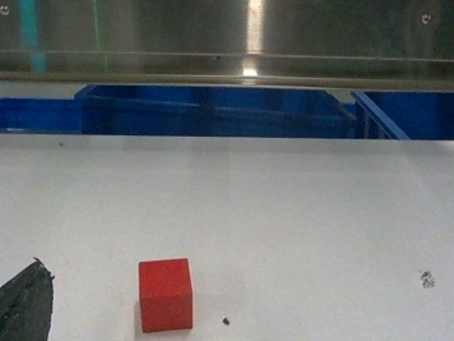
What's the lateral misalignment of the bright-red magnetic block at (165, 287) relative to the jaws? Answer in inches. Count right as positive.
-1.9
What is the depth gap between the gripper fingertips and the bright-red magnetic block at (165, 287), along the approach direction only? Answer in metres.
0.179
